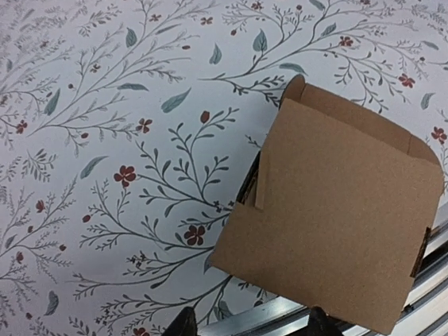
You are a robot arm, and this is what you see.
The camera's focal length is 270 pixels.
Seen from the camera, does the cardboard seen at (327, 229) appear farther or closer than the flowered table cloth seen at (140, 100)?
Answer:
closer
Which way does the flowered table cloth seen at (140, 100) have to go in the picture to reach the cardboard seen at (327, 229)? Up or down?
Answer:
down
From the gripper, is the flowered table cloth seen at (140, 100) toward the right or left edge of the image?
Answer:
left
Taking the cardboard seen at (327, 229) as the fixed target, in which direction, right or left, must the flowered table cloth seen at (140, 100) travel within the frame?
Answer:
right
